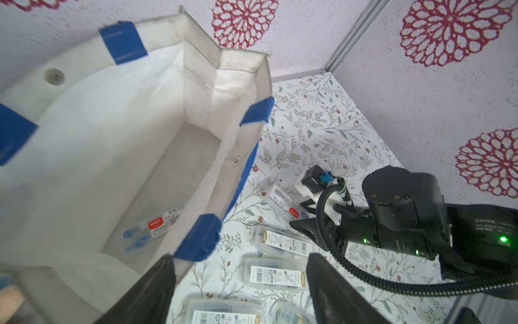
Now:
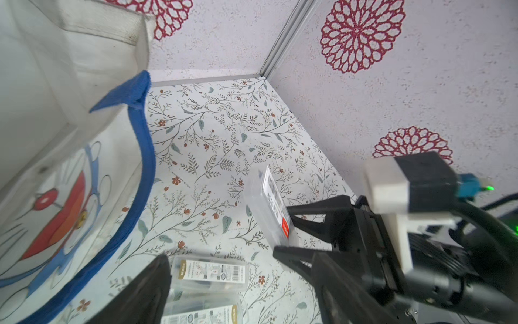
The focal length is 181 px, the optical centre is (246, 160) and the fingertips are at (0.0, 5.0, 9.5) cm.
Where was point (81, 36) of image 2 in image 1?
[225, 71]
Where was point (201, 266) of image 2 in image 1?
[277, 237]
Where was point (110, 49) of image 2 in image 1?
[237, 77]
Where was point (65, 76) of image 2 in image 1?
[204, 94]
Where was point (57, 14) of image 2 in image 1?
[218, 61]
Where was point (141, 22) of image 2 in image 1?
[263, 58]
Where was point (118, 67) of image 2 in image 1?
[238, 87]
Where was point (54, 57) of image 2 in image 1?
[200, 82]
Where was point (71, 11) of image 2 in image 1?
[225, 58]
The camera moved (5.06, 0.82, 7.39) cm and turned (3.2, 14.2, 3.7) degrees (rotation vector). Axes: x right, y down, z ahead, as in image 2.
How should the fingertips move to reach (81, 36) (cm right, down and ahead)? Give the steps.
In image 1: (225, 71)
Lens distortion: small
Corrected for the turn = (225, 71) rotated by (-3.2, -14.2, -3.7) degrees = (173, 81)
Parallax in x = 173 - 81 = 92 px
Pixels from centre = 173 - 246 = -73 px
Depth = (focal length * move right - pixels from centre * move ahead) / parallax = (181 * 5.06 - (-73) * 7.39) / 92 = (915.86 - (-539.47)) / 92 = 1455.33 / 92 = 15.8 cm
Right of the camera ≈ -14.5 cm
Down from the camera ≈ -10.2 cm
From the fingertips = (right, down, depth) - fingertips = (-14.5, -10.2, 15.8) - (0.0, 5.0, 9.5) = (-14.5, -15.2, 6.3) cm
Between the fingers? no
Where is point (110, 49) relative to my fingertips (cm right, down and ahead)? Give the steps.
In image 1: (237, 77)
Lens distortion: small
Corrected for the turn = (237, 77) rotated by (-3.2, -14.2, -3.7) degrees = (186, 88)
Parallax in x = 186 - 110 = 76 px
Pixels from centre = 186 - 246 = -60 px
Depth = (focal length * move right - pixels from centre * move ahead) / parallax = (181 * 5.06 - (-60) * 7.39) / 76 = (915.86 - (-443.4)) / 76 = 1359.26 / 76 = 17.9 cm
Right of the camera ≈ -13.4 cm
Down from the camera ≈ -10.3 cm
From the fingertips = (right, down, depth) - fingertips = (-13.4, -10.3, 17.9) - (0.0, 5.0, 9.5) = (-13.4, -15.3, 8.4) cm
Between the fingers? no
